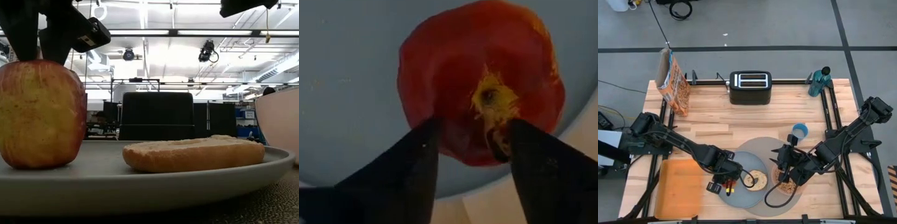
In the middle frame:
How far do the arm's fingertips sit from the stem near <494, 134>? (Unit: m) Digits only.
0.009
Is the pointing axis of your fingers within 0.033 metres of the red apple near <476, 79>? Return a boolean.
True
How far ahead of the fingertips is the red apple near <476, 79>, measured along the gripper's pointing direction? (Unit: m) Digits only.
0.007
